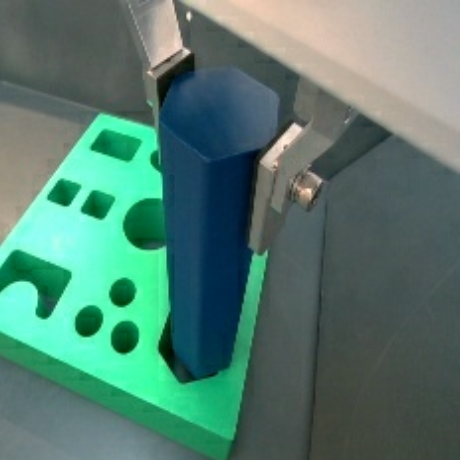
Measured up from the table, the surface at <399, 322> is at 6 cm.
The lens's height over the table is 26 cm.
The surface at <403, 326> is 6 cm above the table.
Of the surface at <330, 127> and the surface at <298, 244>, the surface at <298, 244> is lower.
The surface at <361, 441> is 4 cm above the table.
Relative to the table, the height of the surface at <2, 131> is 0 cm.
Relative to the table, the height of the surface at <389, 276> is 6 cm.
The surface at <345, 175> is 2 cm above the table.
